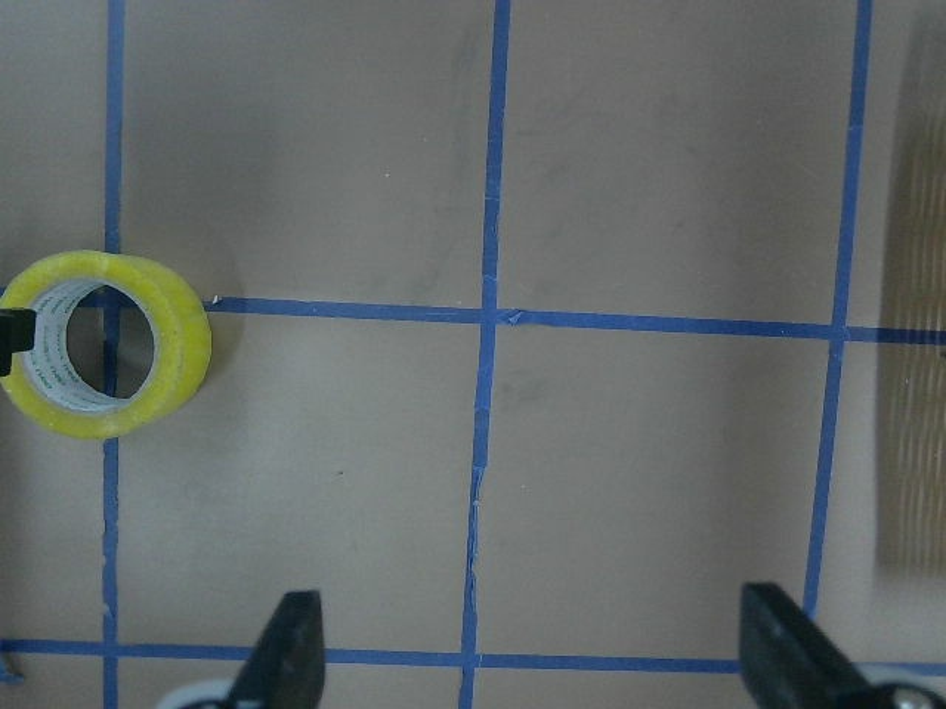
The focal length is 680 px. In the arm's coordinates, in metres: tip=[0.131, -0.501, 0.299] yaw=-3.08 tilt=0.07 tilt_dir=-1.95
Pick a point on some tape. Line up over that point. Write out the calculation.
Tape: at (45, 384)
Going straight down, the gripper lands at: (483, 427)
Error right in the image ≈ -0.263 m
Error up in the image ≈ 0.035 m
Image right, in the arm's axes = (cos(yaw), sin(yaw)) = (cos(-3.08), sin(-3.08)) = (-0.998, -0.062)
Image up, in the arm's axes = (-sin(yaw), cos(yaw)) = (0.062, -0.998)
Move = error right * image right + error up * image up = -0.263 * (-0.998, -0.062) + 0.035 * (0.062, -0.998) = (0.265, -0.019) m
Target = tip + move = (0.131, -0.501) + (0.265, -0.019) = (0.396, -0.520) m
Distance to move = sqrt(0.265^2 + (-0.019)^2) = 0.266 m
Lined up to begin with (within 0.02 m)? 0.266 >= 0.02, so no
